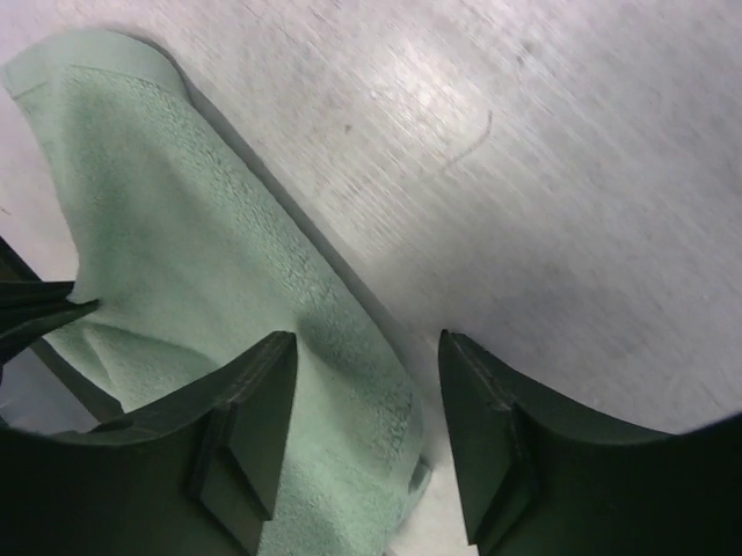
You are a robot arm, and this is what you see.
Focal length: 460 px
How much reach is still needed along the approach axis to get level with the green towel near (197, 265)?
Estimated 49 mm.
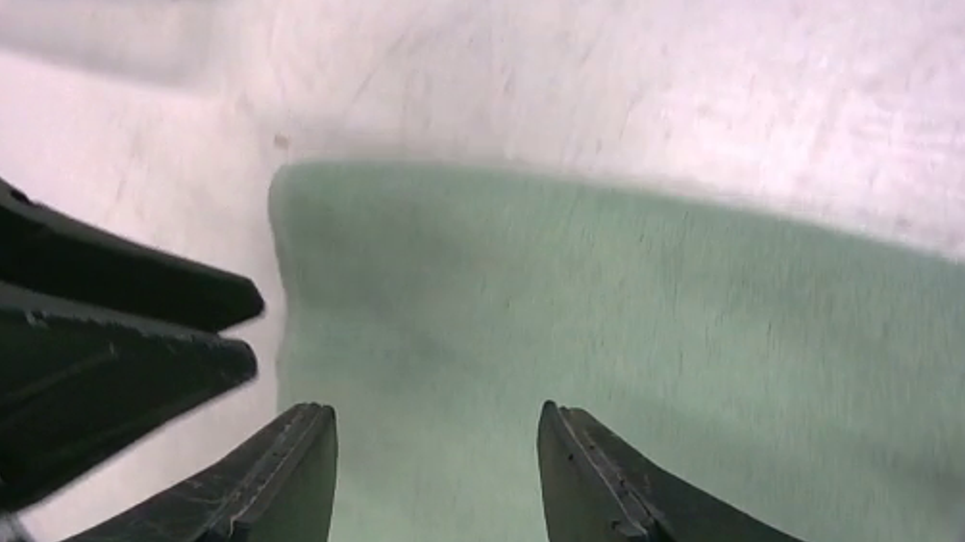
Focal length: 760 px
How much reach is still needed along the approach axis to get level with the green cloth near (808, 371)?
Estimated 41 mm.
